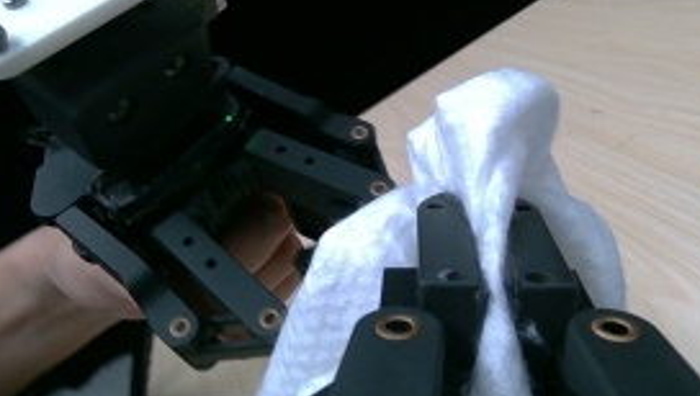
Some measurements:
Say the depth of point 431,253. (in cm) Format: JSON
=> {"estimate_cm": 8.2}
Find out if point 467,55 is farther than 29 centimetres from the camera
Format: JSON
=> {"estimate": true}
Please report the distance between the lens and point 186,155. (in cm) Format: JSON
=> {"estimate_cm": 17.7}
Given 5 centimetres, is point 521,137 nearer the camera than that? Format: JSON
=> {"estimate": false}
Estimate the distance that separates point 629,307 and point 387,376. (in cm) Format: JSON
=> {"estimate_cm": 21.3}
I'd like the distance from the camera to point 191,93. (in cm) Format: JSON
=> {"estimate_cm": 17.7}
